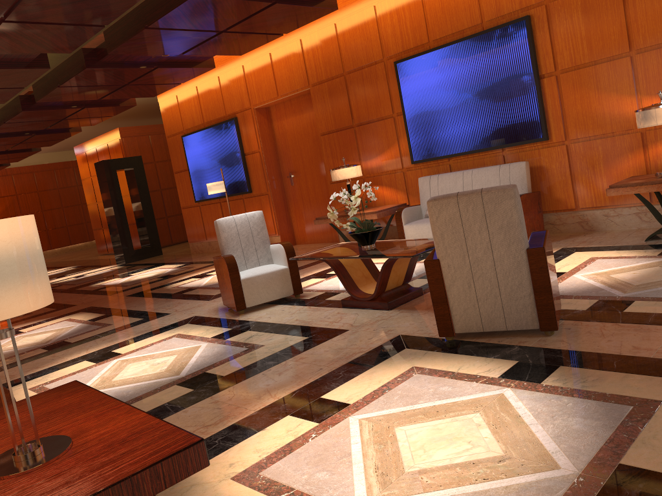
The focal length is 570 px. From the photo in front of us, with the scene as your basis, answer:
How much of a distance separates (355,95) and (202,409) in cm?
623

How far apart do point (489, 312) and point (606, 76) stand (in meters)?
3.90

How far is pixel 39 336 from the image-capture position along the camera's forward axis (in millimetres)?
6616

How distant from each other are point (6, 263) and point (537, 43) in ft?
21.0

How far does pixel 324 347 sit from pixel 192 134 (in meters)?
8.71

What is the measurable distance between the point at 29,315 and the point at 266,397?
6400 mm

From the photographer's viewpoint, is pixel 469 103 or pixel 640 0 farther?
pixel 469 103

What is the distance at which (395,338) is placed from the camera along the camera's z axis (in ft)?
13.2

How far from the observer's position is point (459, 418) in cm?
266

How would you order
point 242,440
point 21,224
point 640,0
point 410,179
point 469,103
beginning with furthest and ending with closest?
1. point 410,179
2. point 469,103
3. point 640,0
4. point 242,440
5. point 21,224

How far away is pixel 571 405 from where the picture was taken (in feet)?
8.47

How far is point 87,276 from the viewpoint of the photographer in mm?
12332

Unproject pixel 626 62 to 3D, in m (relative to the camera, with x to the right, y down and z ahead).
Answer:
(3.10, -1.71, 6.01)

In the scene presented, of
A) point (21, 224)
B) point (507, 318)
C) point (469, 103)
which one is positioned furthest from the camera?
point (469, 103)

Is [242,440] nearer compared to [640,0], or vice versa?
[242,440]

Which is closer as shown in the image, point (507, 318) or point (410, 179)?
point (507, 318)

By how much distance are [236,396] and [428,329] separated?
1.44 metres

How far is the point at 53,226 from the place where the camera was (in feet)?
77.1

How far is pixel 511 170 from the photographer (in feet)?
22.5

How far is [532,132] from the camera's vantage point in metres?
6.82

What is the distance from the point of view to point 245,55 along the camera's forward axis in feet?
33.9

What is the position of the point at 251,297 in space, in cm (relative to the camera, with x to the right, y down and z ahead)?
(-80, 73, 576)

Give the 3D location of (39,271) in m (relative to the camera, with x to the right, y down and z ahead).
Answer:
(-0.87, 0.14, 1.72)
